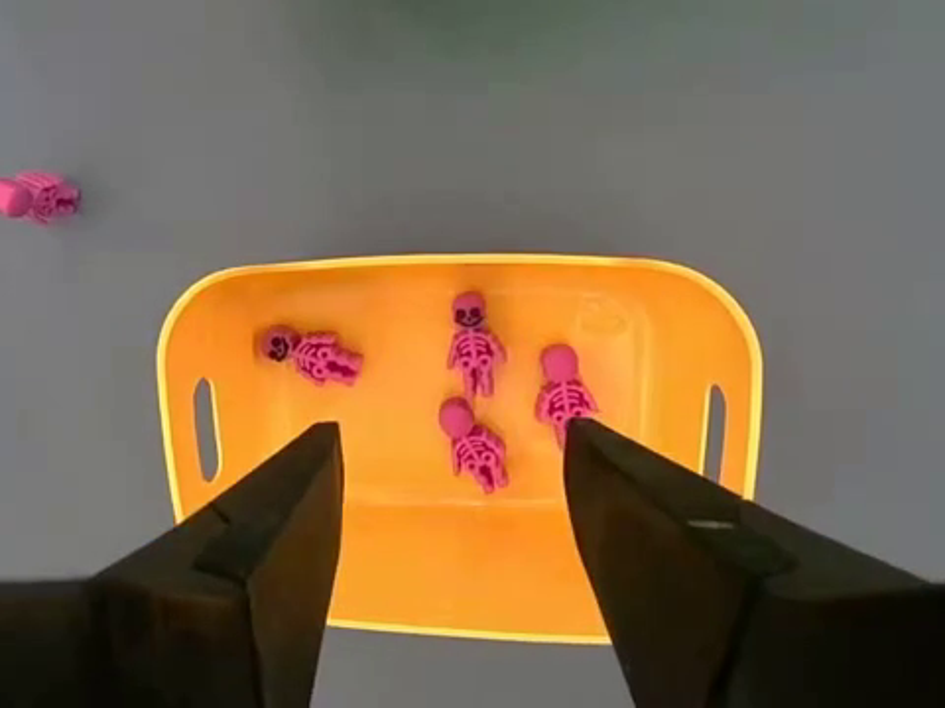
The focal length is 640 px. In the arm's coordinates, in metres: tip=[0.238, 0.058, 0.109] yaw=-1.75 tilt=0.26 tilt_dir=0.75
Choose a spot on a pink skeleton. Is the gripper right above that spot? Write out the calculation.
Pink skeleton: pixel (479, 353)
Going straight down, the gripper lands at: (487, 348)
Offset right in the picture ≈ -0.003 m
Offset up in the picture ≈ -0.002 m
Picture right, in the arm's axes = (cos(yaw), sin(yaw)) = (cos(-1.75), sin(-1.75)) = (-0.178, -0.984)
Picture up, in the arm's axes = (-sin(yaw), cos(yaw)) = (0.984, -0.178)
Move = offset right × picture right + offset up × picture up = -0.003 × (-0.178, -0.984) + (-0.002) × (0.984, -0.178) = (-0.001, 0.003) m
Goal = tip + move = (0.238, 0.058) + (-0.001, 0.003) = (0.237, 0.061) m
Distance to move = √((-0.001)² + 0.003²) = 0.003 m
Lined up (within 0.02 m)? 0.003 < 0.02, so yes
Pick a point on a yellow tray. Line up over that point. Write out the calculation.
Yellow tray: pixel (461, 567)
Going straight down, the gripper lands at: (487, 348)
Offset right in the picture ≈ -0.005 m
Offset up in the picture ≈ -0.068 m
Picture right, in the arm's axes = (cos(yaw), sin(yaw)) = (cos(-1.75), sin(-1.75)) = (-0.178, -0.984)
Picture up, in the arm's axes = (-sin(yaw), cos(yaw)) = (0.984, -0.178)
Move = offset right × picture right + offset up × picture up = -0.005 × (-0.178, -0.984) + (-0.068) × (0.984, -0.178) = (-0.066, 0.017) m
Goal = tip + move = (0.238, 0.058) + (-0.066, 0.017) = (0.172, 0.075) m
Distance to move = √((-0.066)² + 0.017²) = 0.068 m
Lined up already (within 0.02 m)? 0.068 ≥ 0.02, so no
